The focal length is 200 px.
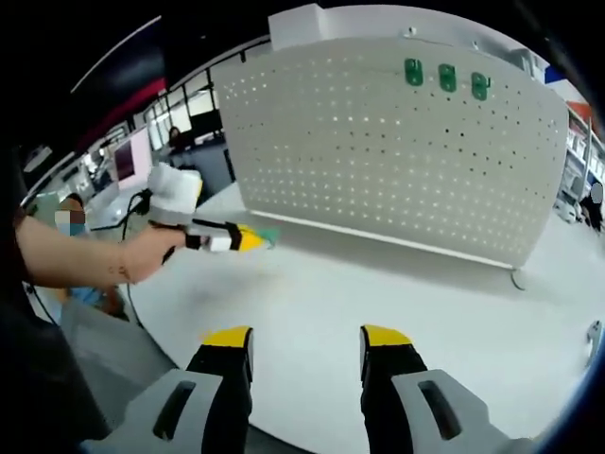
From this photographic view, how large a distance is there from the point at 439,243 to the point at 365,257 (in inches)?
6.02

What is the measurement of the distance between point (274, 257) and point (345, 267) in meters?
0.13

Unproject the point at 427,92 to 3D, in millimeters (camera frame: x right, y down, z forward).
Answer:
(171, -201, 190)

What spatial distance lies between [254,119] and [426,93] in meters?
0.31

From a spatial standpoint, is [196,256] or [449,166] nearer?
[449,166]

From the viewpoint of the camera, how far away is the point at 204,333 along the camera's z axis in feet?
0.84

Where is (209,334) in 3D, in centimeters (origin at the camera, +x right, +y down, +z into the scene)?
(-14.9, 15.3, 25.5)

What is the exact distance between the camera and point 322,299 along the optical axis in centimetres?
29.5

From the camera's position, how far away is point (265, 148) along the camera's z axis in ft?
1.25

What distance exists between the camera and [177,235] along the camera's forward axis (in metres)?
0.22

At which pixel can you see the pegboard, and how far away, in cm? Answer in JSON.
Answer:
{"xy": [397, 161], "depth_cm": 28.1}

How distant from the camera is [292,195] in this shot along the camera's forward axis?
424 mm

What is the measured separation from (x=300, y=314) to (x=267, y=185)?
29.0cm

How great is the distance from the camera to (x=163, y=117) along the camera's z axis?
3.80 metres

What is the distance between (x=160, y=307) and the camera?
0.29 m

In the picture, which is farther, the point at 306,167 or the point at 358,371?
the point at 306,167

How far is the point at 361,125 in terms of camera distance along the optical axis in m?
0.27

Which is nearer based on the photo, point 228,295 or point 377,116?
point 377,116
